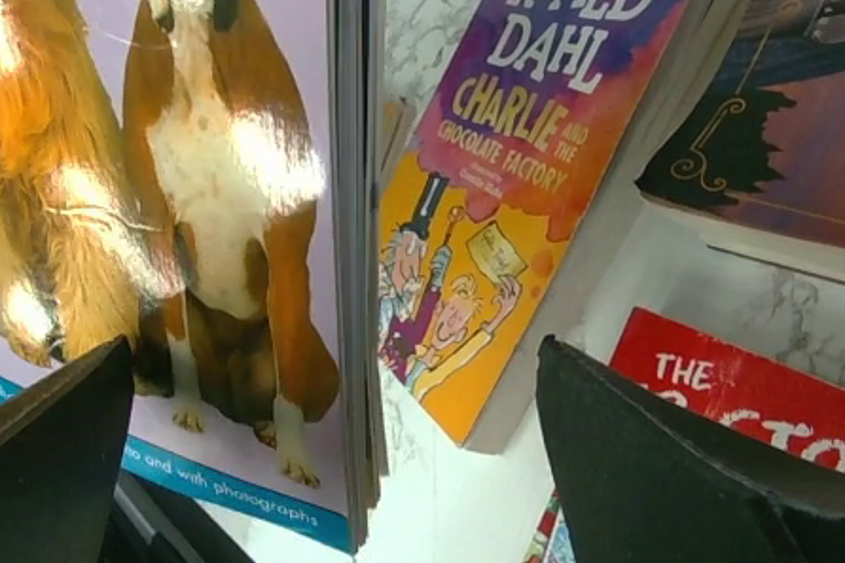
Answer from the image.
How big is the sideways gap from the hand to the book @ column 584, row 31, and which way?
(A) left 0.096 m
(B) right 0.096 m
B
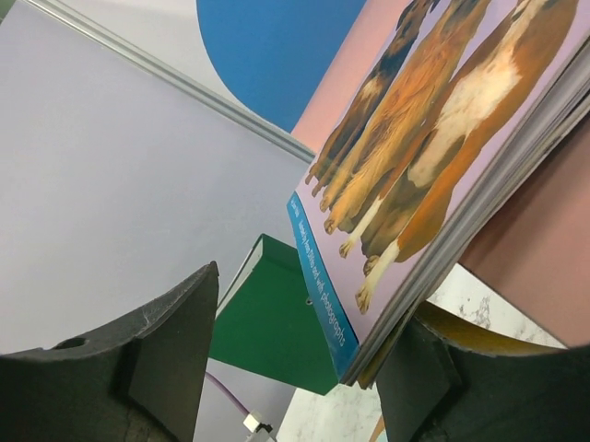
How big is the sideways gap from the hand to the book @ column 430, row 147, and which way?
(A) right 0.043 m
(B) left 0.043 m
A
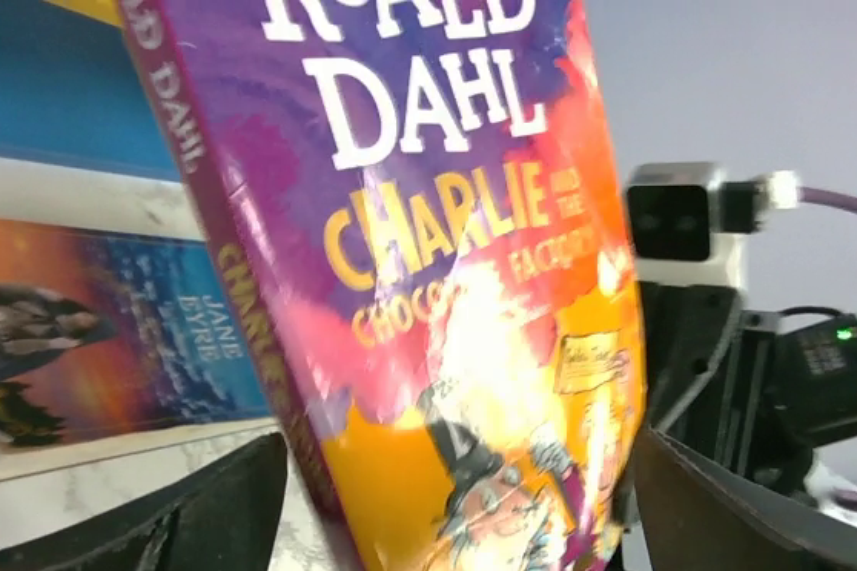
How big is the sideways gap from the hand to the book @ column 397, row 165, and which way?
Left 0.012 m
